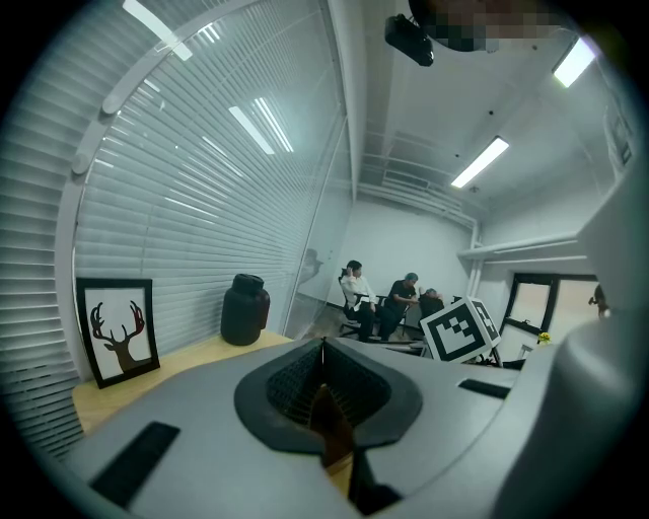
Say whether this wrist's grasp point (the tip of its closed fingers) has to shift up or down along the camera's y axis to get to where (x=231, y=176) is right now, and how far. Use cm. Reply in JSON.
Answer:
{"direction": "up", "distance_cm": 30.9}

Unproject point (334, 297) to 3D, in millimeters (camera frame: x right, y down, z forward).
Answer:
(220, 813, 3280)

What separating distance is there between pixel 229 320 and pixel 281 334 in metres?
0.786

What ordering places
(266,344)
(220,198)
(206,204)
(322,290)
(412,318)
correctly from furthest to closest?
(412,318)
(322,290)
(266,344)
(220,198)
(206,204)

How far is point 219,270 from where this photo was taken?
1.468ft

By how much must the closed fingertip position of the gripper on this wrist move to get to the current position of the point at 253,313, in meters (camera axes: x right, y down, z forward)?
(-0.218, 0.105, 0.306)

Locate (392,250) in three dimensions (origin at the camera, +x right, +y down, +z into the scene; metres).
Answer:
(1.519, -0.210, 3.203)

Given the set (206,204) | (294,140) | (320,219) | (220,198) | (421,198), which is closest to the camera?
(206,204)

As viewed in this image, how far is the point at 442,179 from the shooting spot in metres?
2.520

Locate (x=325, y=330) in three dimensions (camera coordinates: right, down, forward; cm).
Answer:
(1.5, 106.0, 217.2)

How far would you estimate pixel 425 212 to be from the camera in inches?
124.16

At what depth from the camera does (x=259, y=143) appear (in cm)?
43.7

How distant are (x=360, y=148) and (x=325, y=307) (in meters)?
3.082

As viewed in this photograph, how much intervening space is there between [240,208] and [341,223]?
2.048 meters

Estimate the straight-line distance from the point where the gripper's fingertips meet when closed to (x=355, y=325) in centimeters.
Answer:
244.8

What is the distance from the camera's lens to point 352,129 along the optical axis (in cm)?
138.8

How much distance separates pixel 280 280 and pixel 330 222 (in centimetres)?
100.5

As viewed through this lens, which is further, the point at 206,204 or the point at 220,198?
the point at 220,198

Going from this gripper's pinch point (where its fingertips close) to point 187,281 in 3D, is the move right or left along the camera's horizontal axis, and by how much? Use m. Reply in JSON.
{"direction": "left", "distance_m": 0.383}

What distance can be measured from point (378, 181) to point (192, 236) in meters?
3.606

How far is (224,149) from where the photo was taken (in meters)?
0.329

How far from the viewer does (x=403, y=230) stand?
10.521ft

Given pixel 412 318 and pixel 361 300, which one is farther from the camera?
pixel 412 318

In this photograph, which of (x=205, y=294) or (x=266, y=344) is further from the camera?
(x=266, y=344)

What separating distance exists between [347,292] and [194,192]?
2.113m

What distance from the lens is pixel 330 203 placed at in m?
1.466

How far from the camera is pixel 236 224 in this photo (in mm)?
474
